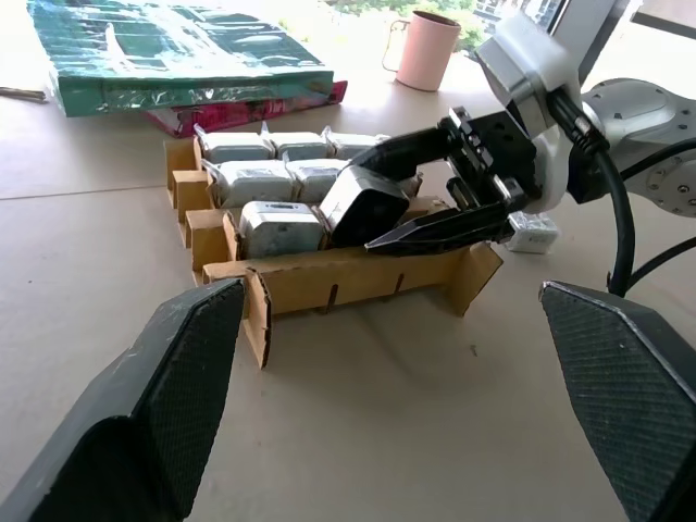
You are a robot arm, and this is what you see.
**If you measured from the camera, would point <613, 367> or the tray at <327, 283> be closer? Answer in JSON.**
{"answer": "point <613, 367>"}

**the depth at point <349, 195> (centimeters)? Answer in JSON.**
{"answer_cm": 22.4}

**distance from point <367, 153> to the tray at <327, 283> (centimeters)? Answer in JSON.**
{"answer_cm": 7.9}

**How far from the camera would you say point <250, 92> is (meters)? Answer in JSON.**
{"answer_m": 0.380}

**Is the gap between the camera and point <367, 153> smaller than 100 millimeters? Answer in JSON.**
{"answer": false}

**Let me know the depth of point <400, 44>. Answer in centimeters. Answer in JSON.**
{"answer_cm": 60.7}

